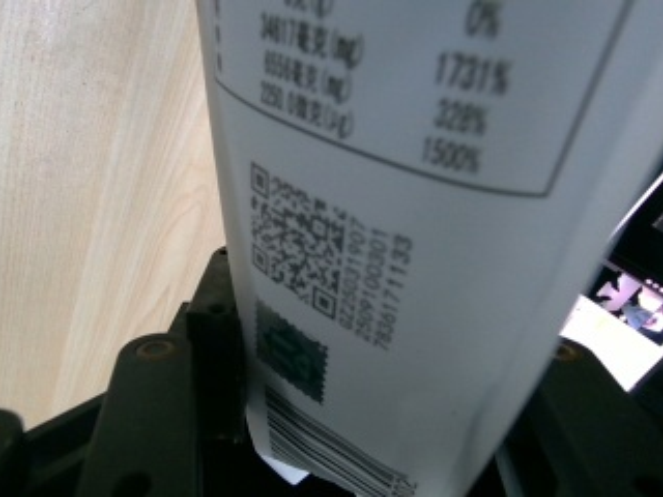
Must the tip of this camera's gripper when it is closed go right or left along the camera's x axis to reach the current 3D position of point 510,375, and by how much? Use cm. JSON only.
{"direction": "right", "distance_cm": 2.4}

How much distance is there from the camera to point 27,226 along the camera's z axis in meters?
0.195

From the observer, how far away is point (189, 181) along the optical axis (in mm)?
259

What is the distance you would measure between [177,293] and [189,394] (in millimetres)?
269

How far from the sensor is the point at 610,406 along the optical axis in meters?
0.065

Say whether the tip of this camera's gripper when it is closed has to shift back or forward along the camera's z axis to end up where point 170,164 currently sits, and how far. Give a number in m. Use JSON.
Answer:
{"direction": "forward", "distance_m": 0.128}

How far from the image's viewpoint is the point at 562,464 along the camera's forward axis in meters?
0.061

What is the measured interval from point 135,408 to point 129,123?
18.0 centimetres

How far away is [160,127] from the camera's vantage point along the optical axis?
220mm

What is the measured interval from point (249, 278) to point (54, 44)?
0.151 metres

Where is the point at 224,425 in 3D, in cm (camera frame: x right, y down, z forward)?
(-2.0, 3.4, 8.4)

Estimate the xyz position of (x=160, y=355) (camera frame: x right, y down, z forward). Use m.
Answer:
(-0.027, 0.017, 0.070)

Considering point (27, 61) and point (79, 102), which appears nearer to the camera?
point (27, 61)

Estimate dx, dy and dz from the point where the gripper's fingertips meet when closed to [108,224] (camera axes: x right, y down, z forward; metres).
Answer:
(-0.118, -0.019, 0.118)

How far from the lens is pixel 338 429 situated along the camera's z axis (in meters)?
0.078

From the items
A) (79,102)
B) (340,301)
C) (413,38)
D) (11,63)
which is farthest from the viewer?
(79,102)

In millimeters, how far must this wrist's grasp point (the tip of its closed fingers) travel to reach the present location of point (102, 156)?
149

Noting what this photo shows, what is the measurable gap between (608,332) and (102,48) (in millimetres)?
2236

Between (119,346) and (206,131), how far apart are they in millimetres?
164

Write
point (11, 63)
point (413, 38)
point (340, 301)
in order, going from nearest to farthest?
point (413, 38) → point (340, 301) → point (11, 63)

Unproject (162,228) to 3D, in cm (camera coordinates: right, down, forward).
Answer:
(-10.2, -1.2, 26.5)

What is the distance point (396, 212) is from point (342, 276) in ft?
0.043

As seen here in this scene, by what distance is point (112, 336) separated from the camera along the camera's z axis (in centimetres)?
28.9

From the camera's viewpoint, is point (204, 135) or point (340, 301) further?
point (204, 135)

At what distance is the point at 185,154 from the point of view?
0.244m

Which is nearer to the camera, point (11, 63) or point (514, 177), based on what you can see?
point (514, 177)

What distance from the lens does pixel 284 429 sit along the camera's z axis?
0.282 ft
